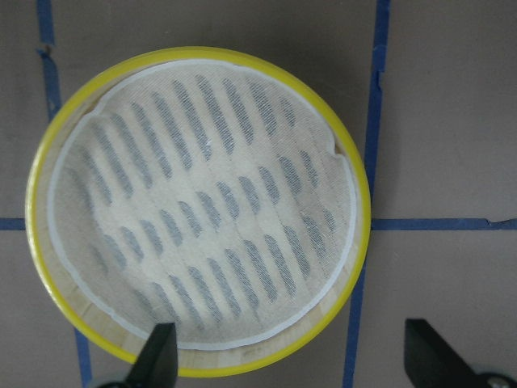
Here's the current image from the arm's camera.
Which side would I find the yellow-rimmed round steamer tray near (198,217) on relative to my fingers, left or right? -> left
would 200 mm of forward travel leave the gripper short of the yellow-rimmed round steamer tray near (198,217)
(yes/no) -> no
In the wrist camera, up or down from the end effector centerline, how far is the yellow-rimmed round steamer tray near (198,217) in millimetres? A rough figure will do. Just the number. Count up as positive. -> +26
